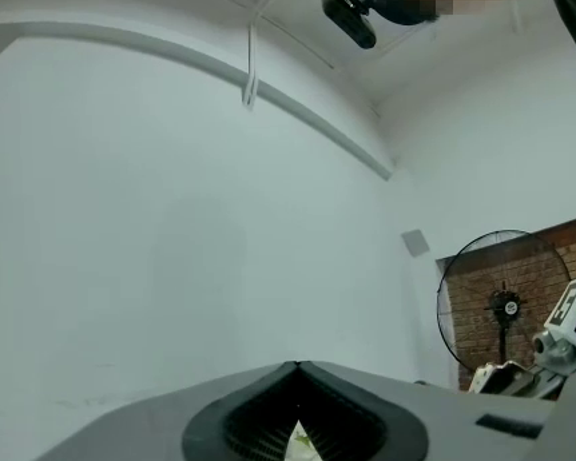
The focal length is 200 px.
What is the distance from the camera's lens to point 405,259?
130.1 centimetres

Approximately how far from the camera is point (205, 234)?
49.6 cm

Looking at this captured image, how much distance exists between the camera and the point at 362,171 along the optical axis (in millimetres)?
1277

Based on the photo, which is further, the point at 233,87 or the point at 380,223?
the point at 380,223

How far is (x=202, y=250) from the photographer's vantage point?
477 millimetres

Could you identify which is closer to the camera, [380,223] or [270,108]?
[270,108]

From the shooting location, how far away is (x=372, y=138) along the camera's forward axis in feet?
4.929

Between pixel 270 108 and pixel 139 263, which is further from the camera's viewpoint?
pixel 270 108

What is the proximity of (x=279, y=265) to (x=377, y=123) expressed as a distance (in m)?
1.882

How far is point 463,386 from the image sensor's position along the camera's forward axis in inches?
36.66

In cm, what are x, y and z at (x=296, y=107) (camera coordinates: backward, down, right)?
(-95.2, -61.5, 3.7)

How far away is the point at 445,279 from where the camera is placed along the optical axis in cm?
130.1

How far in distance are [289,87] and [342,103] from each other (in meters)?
0.604

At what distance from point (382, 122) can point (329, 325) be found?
2.043 m

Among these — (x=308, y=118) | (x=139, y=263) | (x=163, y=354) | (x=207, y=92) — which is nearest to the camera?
(x=163, y=354)

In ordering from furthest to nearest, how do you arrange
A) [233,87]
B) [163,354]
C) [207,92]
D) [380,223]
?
[380,223]
[233,87]
[207,92]
[163,354]

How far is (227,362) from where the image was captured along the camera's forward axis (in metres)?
0.406

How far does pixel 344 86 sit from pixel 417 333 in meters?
2.032

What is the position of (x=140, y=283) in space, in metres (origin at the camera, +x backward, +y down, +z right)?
(-0.363, 0.103, -0.313)

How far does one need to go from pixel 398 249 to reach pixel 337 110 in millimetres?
1008

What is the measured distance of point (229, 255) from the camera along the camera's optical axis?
0.516m

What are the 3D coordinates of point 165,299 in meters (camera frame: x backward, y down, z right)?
(-0.382, 0.143, -0.270)

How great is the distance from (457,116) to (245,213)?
193.9 centimetres
